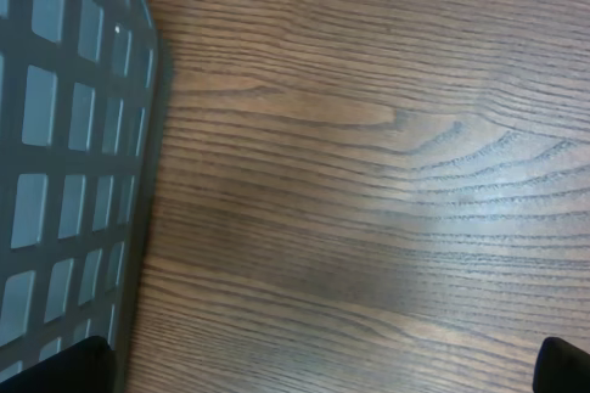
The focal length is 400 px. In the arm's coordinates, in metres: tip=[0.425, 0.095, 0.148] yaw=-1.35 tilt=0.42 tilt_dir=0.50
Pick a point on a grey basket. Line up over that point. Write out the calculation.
Grey basket: pixel (46, 72)
Where the gripper would land: (348, 261)
Gap right in the picture ≈ -0.101 m
Gap up in the picture ≈ 0.083 m
Picture right, in the arm's axes = (cos(yaw), sin(yaw)) = (cos(-1.35), sin(-1.35)) = (0.219, -0.976)
Picture up, in the arm's axes = (-sin(yaw), cos(yaw)) = (0.976, 0.219)
Move = gap right * picture right + gap up * picture up = -0.101 * (0.219, -0.976) + 0.083 * (0.976, 0.219) = (0.059, 0.117) m
New position = tip + move = (0.425, 0.095) + (0.059, 0.117) = (0.484, 0.212) m
Distance to move = sqrt(0.059^2 + 0.117^2) = 0.131 m
Lined up already (within 0.02 m)? 0.131 >= 0.02, so no
